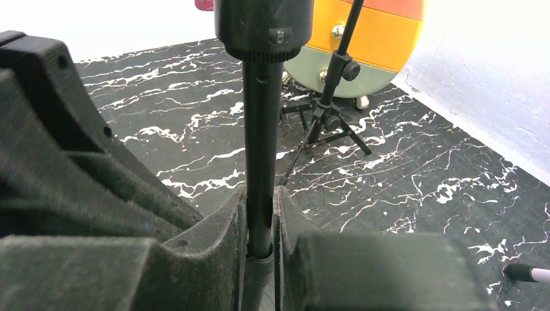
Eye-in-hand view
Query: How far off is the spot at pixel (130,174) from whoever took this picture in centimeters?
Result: approximately 12.3 cm
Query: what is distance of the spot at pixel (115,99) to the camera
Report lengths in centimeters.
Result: approximately 46.0 cm
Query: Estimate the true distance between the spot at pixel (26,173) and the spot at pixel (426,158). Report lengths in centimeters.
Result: approximately 49.4 cm
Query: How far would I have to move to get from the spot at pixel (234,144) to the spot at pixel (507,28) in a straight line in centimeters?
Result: approximately 47.8 cm
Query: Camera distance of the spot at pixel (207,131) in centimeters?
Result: approximately 43.6 cm
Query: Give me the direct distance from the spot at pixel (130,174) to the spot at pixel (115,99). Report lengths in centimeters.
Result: approximately 40.5 cm
